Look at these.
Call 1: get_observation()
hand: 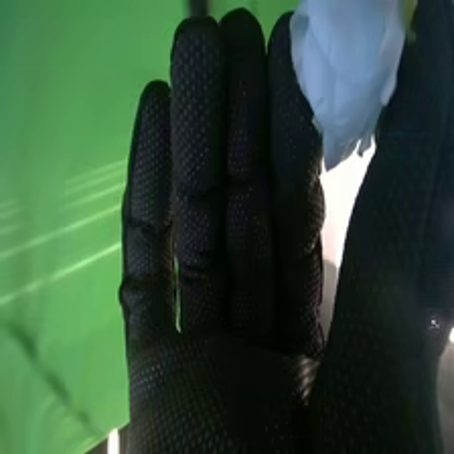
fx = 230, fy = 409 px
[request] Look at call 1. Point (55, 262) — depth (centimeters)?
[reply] 102.4
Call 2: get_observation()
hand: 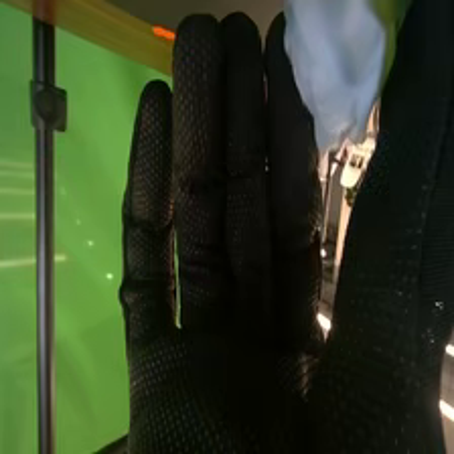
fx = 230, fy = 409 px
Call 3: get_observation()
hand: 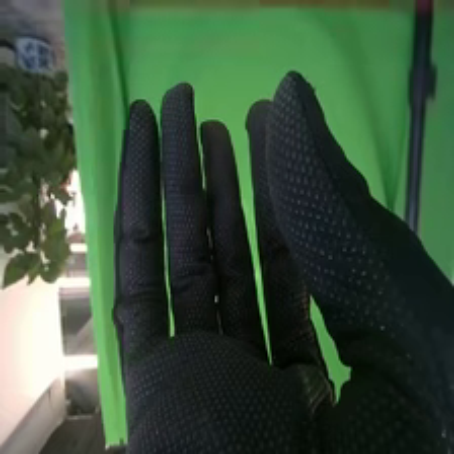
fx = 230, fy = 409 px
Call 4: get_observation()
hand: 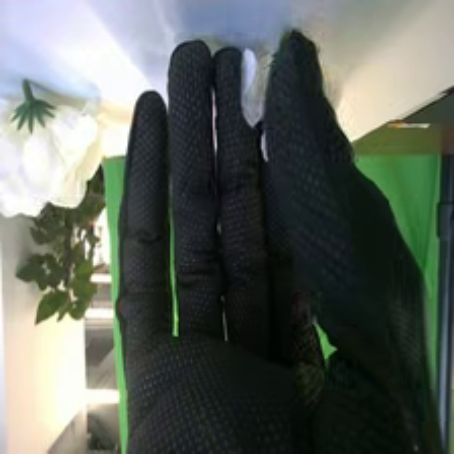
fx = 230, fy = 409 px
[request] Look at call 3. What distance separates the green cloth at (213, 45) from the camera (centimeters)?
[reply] 114.2
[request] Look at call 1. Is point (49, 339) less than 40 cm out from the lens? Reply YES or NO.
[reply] NO
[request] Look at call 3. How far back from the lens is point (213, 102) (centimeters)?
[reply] 116.7
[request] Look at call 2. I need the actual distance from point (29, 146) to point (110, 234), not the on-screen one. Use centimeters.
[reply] 37.3
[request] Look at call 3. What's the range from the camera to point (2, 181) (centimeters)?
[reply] 226.1
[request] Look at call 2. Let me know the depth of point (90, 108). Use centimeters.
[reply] 102.3
